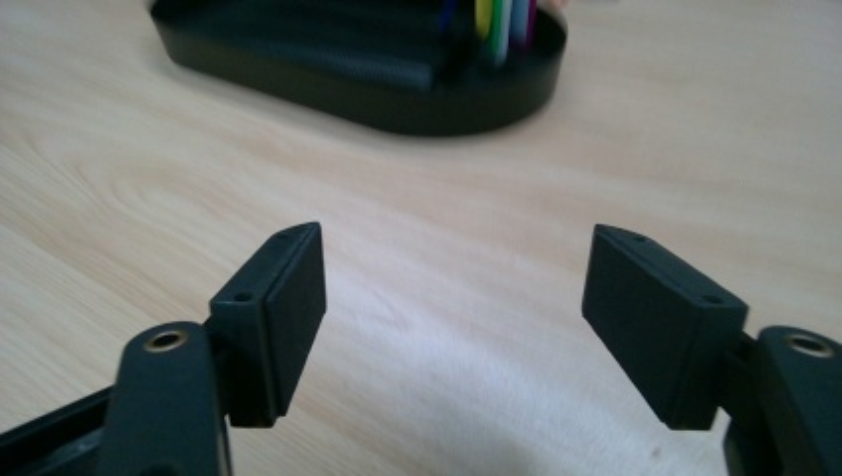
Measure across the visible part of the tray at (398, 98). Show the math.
Real size ≈ 23.3 cm
Opposite edges: (189, 68), (559, 68)
Size in the image = 559 - 189 = 370 px
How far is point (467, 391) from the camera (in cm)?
13.9
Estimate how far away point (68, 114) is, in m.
0.255
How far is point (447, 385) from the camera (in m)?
0.140
